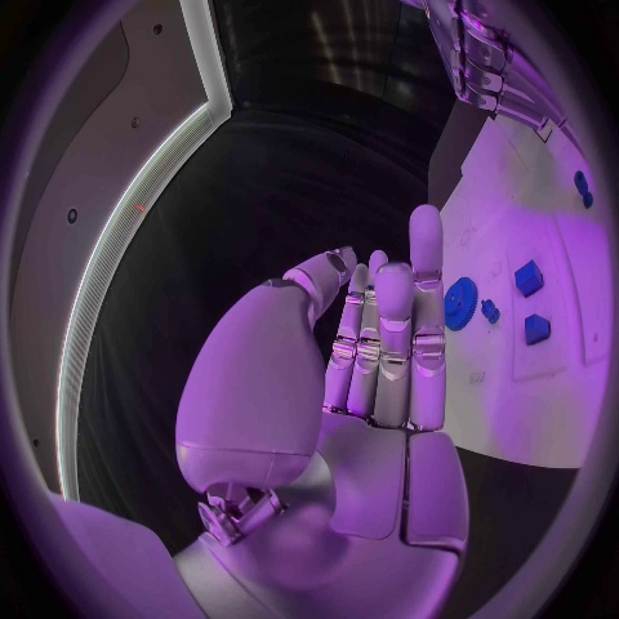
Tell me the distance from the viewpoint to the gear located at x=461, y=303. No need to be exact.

17 centimetres

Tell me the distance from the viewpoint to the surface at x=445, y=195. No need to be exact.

33 centimetres

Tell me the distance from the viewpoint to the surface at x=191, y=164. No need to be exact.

91 centimetres

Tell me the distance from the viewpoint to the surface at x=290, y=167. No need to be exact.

79 centimetres

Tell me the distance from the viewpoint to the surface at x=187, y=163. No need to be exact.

93 centimetres

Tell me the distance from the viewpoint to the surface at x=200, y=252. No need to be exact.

68 centimetres

